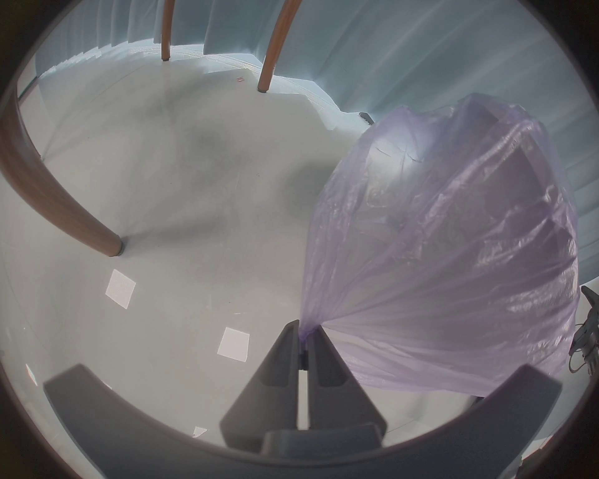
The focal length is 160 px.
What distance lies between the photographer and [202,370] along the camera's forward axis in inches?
5.41

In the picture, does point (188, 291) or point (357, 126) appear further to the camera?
point (357, 126)

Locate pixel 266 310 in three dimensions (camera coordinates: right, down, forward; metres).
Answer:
(-0.041, 0.087, 0.189)

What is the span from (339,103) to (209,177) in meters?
0.361

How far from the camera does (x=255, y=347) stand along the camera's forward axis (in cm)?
17.1

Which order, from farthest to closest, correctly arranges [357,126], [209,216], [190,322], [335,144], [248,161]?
[357,126]
[335,144]
[248,161]
[209,216]
[190,322]

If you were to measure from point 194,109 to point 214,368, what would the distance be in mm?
392

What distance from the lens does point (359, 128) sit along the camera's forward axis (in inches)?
15.43

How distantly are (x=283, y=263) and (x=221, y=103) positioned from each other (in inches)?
12.30

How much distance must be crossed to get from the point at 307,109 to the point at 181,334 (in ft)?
1.560

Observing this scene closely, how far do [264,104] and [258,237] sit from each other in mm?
281

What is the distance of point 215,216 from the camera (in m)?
0.187

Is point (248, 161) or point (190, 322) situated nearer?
point (190, 322)

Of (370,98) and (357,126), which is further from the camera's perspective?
(357,126)

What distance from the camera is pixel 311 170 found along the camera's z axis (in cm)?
26.9

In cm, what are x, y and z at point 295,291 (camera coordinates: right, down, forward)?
(-0.6, 6.8, 21.0)

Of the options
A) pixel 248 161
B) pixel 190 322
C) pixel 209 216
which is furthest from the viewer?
pixel 248 161

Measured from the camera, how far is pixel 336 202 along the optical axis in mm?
257

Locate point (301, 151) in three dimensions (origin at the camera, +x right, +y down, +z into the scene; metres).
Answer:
(0.003, -0.160, 0.270)

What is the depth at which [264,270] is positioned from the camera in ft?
0.655

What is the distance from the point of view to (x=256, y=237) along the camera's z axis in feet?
0.670

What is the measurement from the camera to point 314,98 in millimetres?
345

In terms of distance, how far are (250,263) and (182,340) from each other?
0.122m
